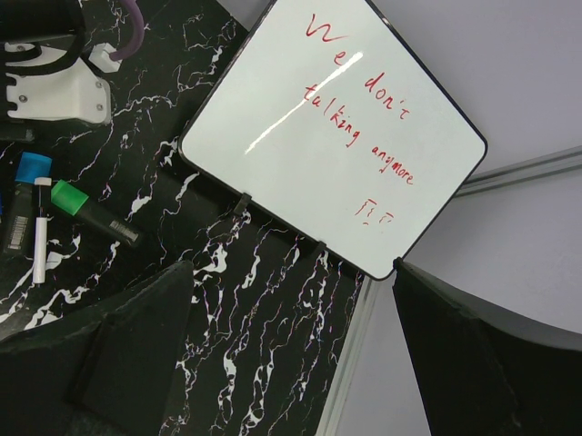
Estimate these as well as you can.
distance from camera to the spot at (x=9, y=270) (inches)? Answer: It's about 13.9 inches away.
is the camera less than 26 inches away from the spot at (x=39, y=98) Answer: yes
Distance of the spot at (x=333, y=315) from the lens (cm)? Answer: I'd estimate 58.5 centimetres.
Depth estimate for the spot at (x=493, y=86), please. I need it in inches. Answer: I'd estimate 20.0 inches.
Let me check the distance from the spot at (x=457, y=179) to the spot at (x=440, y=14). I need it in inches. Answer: It's about 10.0 inches.
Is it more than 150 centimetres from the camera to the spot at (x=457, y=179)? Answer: no
